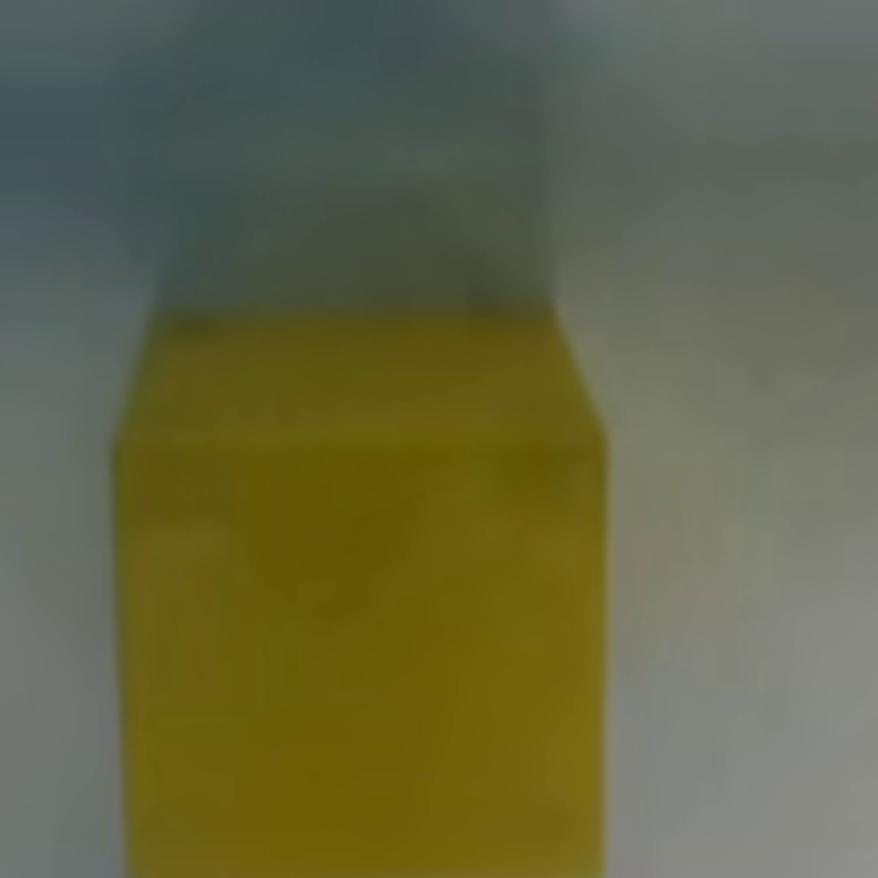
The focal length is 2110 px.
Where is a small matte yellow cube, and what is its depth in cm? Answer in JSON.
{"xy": [362, 501], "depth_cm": 17.6}
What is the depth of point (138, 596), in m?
0.18
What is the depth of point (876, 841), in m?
0.23
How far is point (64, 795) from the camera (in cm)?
22.9
